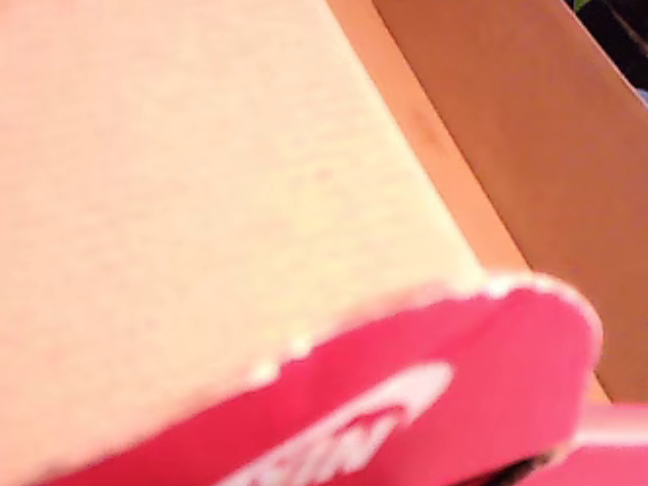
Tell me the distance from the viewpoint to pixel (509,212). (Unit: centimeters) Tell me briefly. 38.7 cm.
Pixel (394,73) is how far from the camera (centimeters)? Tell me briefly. Roughly 44.0 cm from the viewpoint.
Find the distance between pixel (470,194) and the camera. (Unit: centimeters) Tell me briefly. That's 39.6 cm.
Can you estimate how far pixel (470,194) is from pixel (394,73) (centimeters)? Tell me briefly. Roughly 8.2 cm.
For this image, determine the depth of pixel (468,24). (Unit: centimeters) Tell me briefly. 41.6 cm.
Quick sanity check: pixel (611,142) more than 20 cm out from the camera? yes
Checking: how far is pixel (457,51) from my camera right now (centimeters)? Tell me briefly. 42.1 cm.
